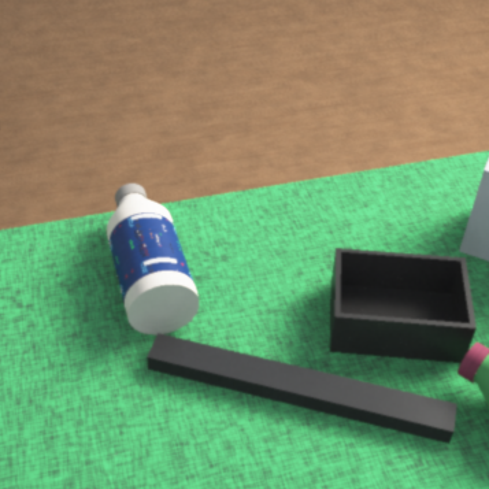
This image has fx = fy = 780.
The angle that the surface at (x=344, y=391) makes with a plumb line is 90 deg.
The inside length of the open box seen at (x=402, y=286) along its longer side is 10 cm.
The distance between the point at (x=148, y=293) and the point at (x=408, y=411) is 22 cm.
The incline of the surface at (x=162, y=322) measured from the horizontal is 90 deg.
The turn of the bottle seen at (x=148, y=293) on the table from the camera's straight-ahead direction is 18 deg.
